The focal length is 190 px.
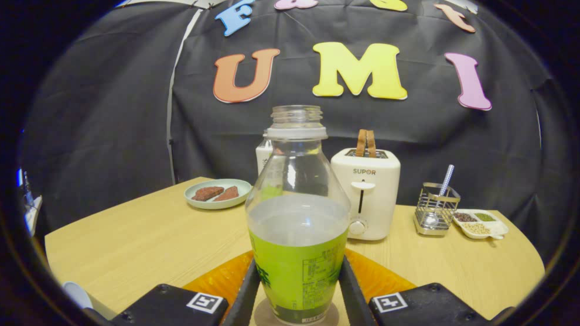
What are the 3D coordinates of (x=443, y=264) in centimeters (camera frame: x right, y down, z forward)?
(24.2, 17.8, 17.5)

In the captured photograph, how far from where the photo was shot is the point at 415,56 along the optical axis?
0.41 metres

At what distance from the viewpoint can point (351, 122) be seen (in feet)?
1.73

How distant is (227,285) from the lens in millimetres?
82

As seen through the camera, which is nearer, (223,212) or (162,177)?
(223,212)

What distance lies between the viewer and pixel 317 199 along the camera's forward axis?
0.10 meters

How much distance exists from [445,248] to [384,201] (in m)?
0.17

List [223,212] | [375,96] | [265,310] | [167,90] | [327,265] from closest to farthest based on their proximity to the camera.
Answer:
1. [327,265]
2. [265,310]
3. [223,212]
4. [375,96]
5. [167,90]

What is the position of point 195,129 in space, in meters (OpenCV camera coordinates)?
(-0.406, -0.174, 0.733)

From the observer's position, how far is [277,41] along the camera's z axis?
576 millimetres

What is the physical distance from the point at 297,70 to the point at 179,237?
629mm

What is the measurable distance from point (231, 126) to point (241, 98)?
124 mm

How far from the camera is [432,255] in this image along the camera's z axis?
20.6 centimetres

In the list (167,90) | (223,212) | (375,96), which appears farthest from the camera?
(167,90)

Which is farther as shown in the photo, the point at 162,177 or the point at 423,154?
the point at 162,177

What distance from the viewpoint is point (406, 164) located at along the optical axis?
1.572ft

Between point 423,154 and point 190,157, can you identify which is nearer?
point 423,154

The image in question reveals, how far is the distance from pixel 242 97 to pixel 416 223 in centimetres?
69.6

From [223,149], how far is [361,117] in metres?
0.50

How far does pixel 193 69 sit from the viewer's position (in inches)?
28.52

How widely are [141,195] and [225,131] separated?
580 mm

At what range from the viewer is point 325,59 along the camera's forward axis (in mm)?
526

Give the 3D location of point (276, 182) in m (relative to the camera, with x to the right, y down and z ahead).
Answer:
(-0.007, 0.012, 0.100)
